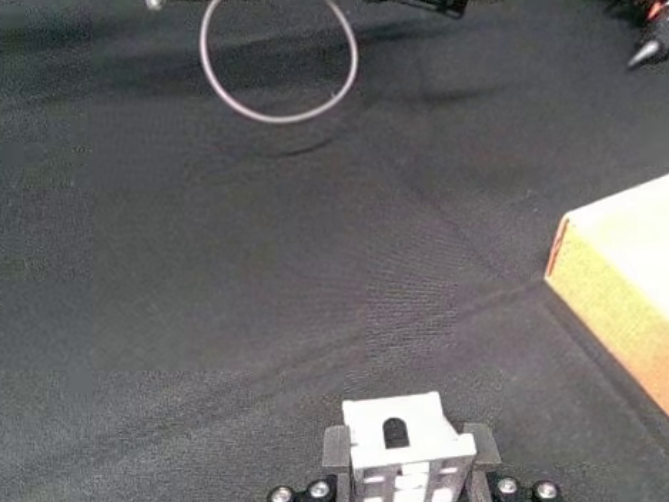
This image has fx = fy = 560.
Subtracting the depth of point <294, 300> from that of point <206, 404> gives -0.033 metres.
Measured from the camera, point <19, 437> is 0.211 metres away.
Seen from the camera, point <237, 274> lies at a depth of 0.261 metres.
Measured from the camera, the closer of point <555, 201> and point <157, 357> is point <157, 357>.
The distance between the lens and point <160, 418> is 0.213 metres.
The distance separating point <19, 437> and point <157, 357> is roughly 0.055 metres.
